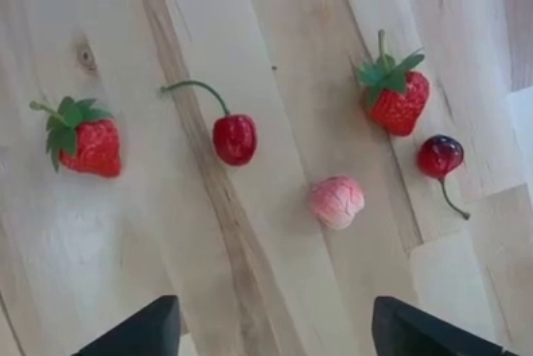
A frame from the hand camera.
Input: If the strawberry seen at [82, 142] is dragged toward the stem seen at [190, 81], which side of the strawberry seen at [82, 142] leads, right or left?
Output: right
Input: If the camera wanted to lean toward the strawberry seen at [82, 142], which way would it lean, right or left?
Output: left
